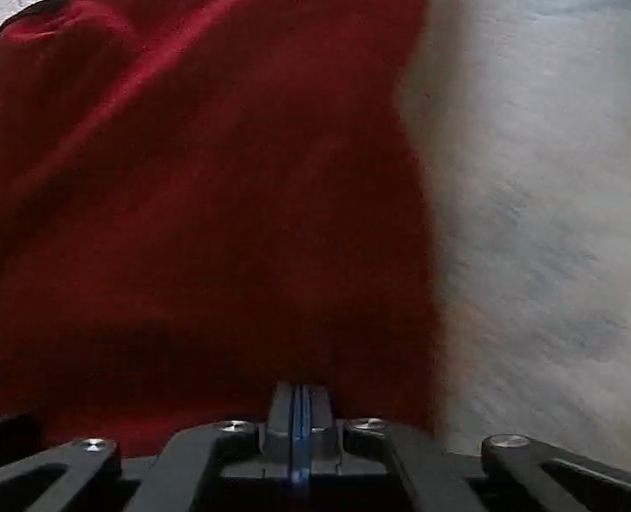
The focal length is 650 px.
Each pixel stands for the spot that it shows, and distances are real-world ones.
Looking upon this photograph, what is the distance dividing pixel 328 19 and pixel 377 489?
6.65 inches

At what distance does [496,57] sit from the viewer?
21.1 centimetres

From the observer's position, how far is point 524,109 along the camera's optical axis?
0.191m

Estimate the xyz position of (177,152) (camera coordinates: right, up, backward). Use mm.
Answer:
(-45, 34, -203)

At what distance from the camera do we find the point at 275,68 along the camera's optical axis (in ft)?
0.677

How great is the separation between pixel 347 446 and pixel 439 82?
5.91 inches

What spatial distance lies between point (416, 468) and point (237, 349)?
90mm

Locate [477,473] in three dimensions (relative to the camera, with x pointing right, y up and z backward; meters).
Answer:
(0.023, -0.031, -0.087)

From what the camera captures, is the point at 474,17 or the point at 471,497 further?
the point at 474,17

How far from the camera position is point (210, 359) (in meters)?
0.170

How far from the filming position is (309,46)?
211mm

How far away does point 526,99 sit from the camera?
0.633 feet

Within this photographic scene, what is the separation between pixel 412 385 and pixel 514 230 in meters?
0.051

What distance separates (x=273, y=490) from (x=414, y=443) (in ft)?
0.075

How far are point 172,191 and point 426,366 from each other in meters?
0.095

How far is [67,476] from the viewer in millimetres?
78

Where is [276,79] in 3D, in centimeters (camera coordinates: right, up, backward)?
(-1.3, 5.8, -20.7)

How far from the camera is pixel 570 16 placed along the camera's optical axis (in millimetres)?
207

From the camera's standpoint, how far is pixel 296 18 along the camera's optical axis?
0.691ft
